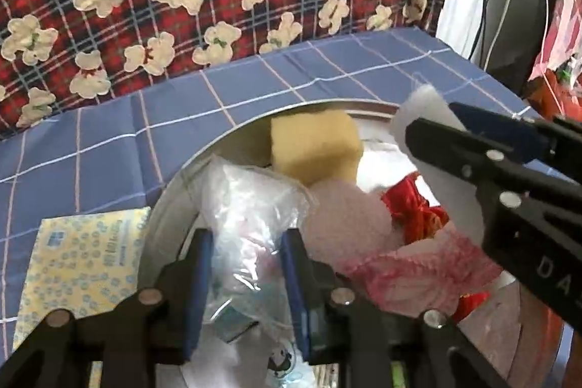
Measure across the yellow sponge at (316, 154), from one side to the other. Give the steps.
Real span ≈ 5.2 cm
Edge pixels: (315, 111), (318, 182)
Span in the image = √((318 − 315)² + (182 − 111)²) = 71 px
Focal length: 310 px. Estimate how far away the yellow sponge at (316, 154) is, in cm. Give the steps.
Depth = focal length × real span ÷ span in the image = 310 × 5.2 ÷ 71 = 22.7 cm
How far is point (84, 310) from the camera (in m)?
0.138
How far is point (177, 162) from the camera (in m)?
0.296
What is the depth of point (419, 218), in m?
0.193
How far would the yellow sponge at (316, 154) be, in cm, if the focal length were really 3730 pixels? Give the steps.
Depth = focal length × real span ÷ span in the image = 3730 × 5.2 ÷ 71 = 273.2 cm
